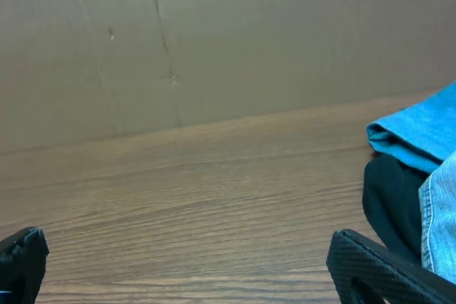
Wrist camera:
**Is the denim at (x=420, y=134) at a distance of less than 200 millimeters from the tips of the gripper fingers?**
No

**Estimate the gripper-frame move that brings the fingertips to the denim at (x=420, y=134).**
Right: 285 millimeters, down: 84 millimeters and forward: 267 millimeters

